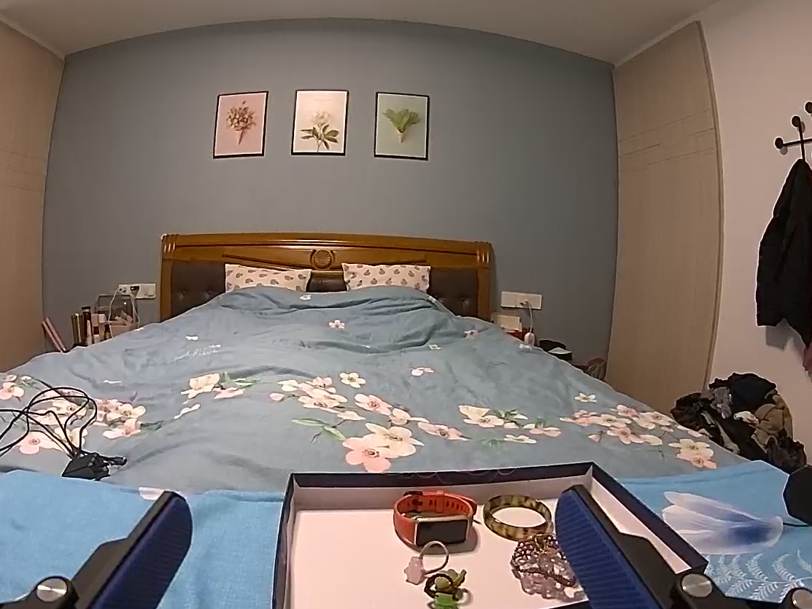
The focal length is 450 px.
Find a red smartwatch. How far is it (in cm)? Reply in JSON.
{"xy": [434, 524], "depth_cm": 32.5}
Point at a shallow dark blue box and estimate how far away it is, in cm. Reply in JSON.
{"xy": [345, 603], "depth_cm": 26.4}
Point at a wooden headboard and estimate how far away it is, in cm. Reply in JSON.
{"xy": [195, 261], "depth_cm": 224.2}
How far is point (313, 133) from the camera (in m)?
2.222
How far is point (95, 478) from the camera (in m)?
0.553
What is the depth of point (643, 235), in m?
2.154
